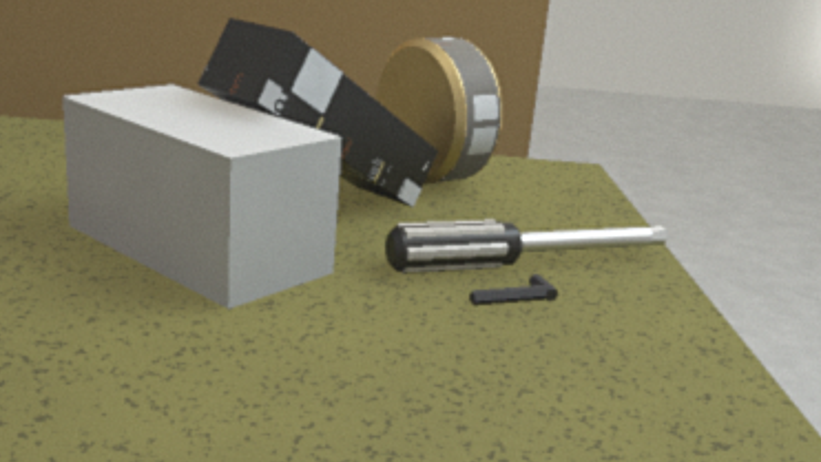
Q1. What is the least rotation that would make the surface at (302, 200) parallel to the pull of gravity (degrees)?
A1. 0 deg

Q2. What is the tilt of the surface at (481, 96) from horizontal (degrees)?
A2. 66 deg

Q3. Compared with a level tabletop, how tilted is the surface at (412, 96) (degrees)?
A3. 90 deg

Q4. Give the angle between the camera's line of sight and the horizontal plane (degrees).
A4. 20 deg

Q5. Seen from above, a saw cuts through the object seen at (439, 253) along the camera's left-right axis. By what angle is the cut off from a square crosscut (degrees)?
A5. 68 deg

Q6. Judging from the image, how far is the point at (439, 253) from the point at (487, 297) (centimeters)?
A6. 3cm

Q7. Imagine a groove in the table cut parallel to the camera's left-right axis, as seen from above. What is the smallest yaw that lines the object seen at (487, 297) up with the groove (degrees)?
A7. 21 deg

